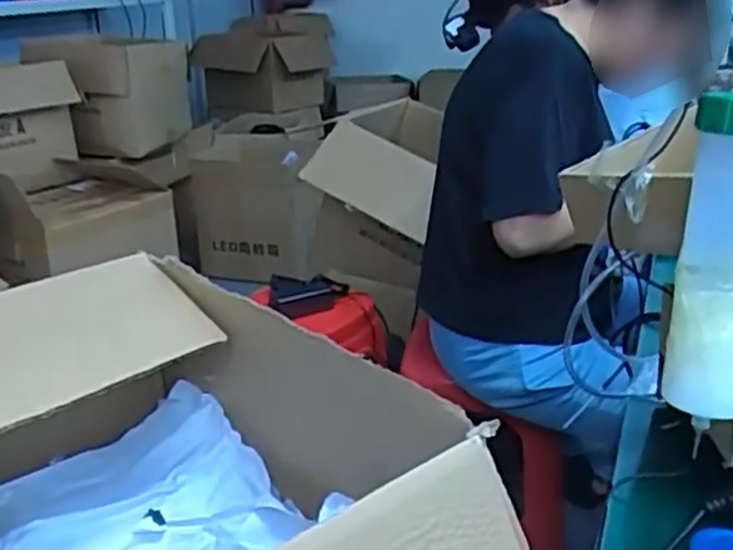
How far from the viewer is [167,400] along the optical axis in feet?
2.869

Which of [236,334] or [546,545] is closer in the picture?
[236,334]

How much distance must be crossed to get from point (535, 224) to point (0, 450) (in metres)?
0.730

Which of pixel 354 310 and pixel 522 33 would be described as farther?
pixel 354 310

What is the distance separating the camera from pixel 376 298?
179.7cm

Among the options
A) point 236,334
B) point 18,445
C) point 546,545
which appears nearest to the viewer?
point 236,334

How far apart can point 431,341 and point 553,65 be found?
1.753 ft

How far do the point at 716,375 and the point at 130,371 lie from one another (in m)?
0.461

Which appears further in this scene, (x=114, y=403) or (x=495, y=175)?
(x=495, y=175)

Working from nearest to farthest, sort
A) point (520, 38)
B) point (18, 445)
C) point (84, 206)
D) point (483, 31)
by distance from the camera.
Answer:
point (18, 445) → point (520, 38) → point (483, 31) → point (84, 206)

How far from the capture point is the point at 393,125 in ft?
7.204

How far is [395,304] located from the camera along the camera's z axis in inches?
69.16

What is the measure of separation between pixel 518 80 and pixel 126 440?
0.787m

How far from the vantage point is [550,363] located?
1232 mm

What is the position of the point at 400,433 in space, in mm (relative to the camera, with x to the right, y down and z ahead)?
(25, 119, 592)

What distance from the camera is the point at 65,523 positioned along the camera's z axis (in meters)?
0.744

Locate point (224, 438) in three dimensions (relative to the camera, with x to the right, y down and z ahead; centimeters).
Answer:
(-14.3, 16.4, 79.3)

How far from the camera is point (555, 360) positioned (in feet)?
4.028

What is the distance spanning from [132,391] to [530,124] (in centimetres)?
74.4

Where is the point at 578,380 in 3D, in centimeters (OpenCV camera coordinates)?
(32.8, 16.3, 120.5)

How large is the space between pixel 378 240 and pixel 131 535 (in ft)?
4.250

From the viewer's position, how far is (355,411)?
62.9cm

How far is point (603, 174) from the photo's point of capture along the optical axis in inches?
24.90
